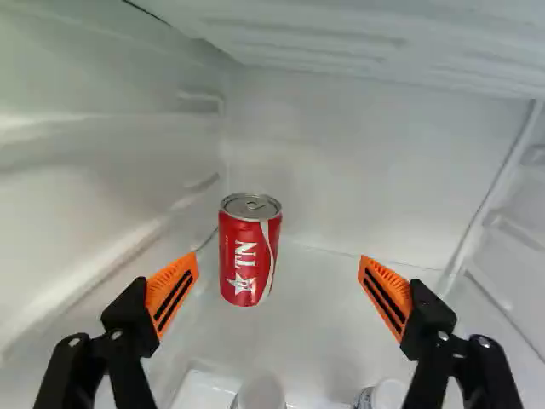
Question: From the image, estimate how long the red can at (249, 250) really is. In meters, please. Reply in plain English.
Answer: Around 0.111 m, longest side.

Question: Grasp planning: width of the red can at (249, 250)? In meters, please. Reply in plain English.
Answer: Looks like 0.052 m.

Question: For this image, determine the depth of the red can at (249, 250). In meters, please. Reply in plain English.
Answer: Its depth is about 0.171 m.

